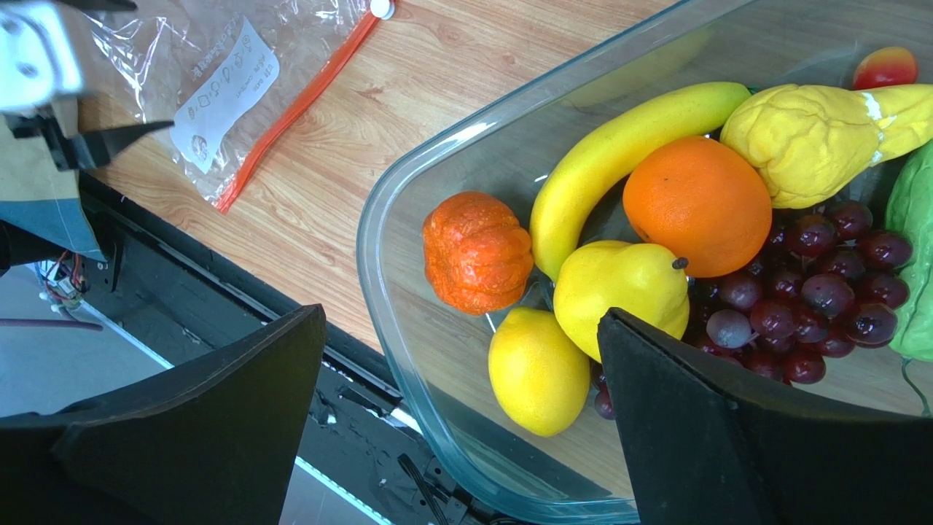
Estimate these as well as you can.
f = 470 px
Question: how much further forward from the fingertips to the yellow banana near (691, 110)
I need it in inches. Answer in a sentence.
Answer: Along the gripper's pointing direction, the yellow banana near (691, 110) lies ahead of the fingertips by 5.7 in.

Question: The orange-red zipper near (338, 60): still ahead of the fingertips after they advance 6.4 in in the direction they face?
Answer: yes

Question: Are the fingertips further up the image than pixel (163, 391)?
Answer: Yes.

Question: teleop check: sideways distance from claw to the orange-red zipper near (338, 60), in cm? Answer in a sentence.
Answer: Taken left-right from the claw, the orange-red zipper near (338, 60) is located 9.6 cm left.

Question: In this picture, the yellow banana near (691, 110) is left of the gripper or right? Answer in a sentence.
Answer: Aligning the TCP with the yellow banana near (691, 110) requires a shift to the right.

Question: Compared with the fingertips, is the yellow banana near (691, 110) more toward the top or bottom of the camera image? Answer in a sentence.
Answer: The yellow banana near (691, 110) is closer to the top edge than the fingertips.

